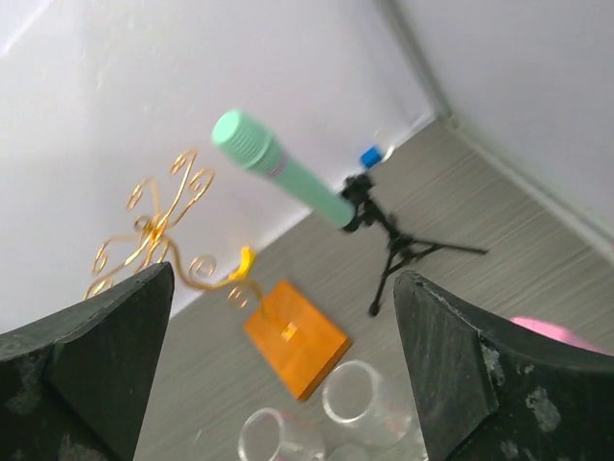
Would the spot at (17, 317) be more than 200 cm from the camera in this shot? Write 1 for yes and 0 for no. 0
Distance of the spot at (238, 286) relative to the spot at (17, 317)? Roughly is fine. 51 cm.
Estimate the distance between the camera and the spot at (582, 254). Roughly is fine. 52 cm.
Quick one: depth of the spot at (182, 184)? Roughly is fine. 82 cm.
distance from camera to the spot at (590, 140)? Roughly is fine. 45 cm.
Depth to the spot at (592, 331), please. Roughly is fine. 47 cm.
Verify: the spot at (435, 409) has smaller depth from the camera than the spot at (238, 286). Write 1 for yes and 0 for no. 1
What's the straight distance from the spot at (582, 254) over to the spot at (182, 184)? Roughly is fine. 67 cm.
